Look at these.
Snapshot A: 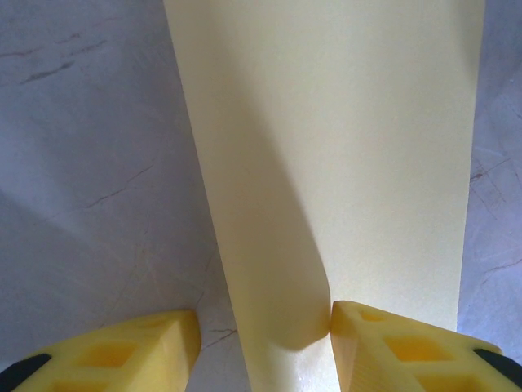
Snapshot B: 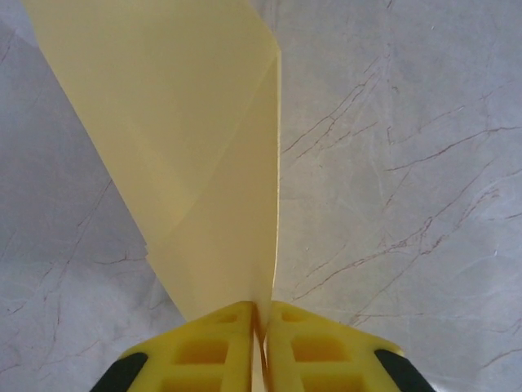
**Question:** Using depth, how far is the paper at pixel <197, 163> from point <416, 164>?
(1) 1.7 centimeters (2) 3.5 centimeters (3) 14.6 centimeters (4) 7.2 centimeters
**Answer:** (4)

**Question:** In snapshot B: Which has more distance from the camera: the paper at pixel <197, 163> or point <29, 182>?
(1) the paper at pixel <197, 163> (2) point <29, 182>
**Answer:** (2)

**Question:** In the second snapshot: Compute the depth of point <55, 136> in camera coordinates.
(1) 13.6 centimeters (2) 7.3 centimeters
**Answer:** (1)

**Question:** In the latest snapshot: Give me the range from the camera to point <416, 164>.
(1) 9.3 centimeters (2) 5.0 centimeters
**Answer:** (1)

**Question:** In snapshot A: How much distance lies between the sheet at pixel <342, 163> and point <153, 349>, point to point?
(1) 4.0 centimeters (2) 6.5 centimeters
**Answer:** (2)

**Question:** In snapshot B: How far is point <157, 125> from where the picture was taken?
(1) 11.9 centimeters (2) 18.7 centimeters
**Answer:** (1)

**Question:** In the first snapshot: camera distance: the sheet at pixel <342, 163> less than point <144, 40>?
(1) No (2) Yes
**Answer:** (1)

